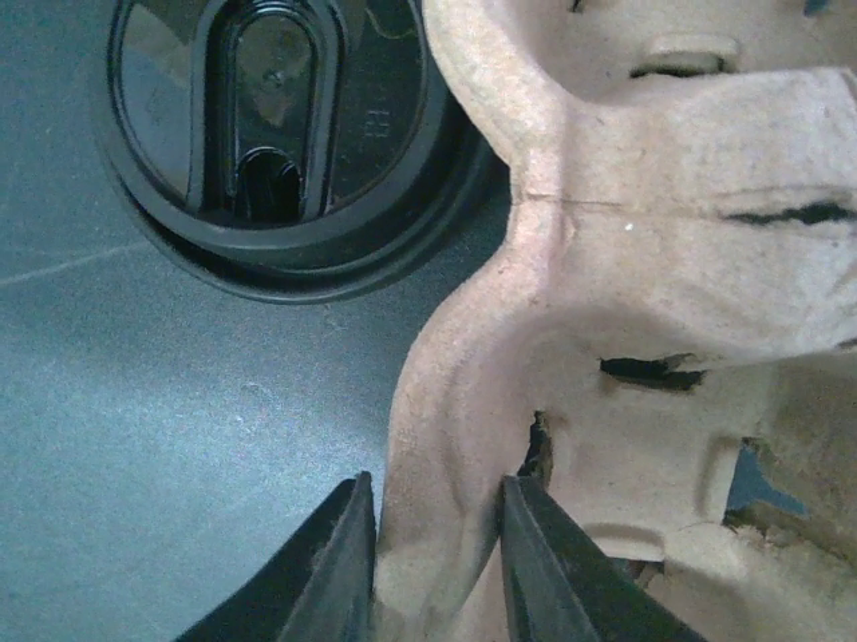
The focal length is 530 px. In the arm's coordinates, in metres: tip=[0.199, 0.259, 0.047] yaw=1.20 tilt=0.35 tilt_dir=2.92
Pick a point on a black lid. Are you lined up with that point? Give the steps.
Black lid: at (289, 143)
Going straight down, the gripper lands at: (438, 504)
Offset right in the image ≈ -0.030 m
Offset up in the image ≈ 0.068 m
Image right, in the arm's axes = (cos(yaw), sin(yaw)) = (cos(1.20), sin(1.20)) = (0.362, 0.932)
Image up, in the arm's axes = (-sin(yaw), cos(yaw)) = (-0.932, 0.362)
Move = offset right × image right + offset up × image up = -0.030 × (0.362, 0.932) + 0.068 × (-0.932, 0.362) = (-0.074, -0.003) m
Goal = tip + move = (0.199, 0.259) + (-0.074, -0.003) = (0.125, 0.256) m
Distance to move = √((-0.074)² + (-0.003)²) = 0.074 m
Lined up (within 0.02 m)? 0.074 ≥ 0.02, so no
